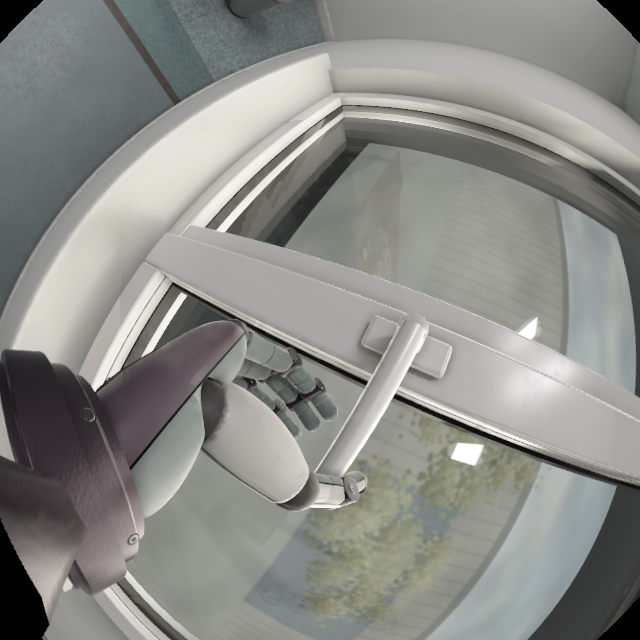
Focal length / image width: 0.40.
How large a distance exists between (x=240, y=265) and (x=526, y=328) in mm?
2348

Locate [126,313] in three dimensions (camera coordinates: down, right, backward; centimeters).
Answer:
(-0.9, -27.8, -29.3)

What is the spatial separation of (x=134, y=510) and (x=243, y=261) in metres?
0.267

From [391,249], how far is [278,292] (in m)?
2.276

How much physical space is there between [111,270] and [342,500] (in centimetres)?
45.0

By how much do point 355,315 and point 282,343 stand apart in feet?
0.284

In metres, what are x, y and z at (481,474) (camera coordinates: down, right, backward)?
(1.113, 1.164, -1.340)

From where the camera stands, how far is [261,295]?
0.814 feet

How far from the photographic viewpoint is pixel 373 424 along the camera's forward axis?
0.134m

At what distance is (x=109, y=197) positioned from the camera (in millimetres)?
265

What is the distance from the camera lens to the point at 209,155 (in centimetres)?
38.9

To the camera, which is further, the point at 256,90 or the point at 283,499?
the point at 256,90

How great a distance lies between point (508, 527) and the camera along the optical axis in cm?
107.0

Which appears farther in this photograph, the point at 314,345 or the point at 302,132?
the point at 302,132

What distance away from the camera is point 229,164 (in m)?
0.440

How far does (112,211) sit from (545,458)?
633 millimetres

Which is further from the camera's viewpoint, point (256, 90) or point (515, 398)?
point (256, 90)

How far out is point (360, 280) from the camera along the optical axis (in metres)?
0.257

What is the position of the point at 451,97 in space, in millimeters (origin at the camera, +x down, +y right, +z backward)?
(-595, 352, -430)

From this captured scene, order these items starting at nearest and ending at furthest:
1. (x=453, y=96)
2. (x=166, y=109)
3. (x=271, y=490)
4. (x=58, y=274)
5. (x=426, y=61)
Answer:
(x=271, y=490), (x=58, y=274), (x=453, y=96), (x=426, y=61), (x=166, y=109)

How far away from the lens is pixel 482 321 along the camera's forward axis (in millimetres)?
210

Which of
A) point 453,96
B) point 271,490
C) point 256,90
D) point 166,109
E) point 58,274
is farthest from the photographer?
point 166,109

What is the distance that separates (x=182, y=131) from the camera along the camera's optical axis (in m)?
0.315
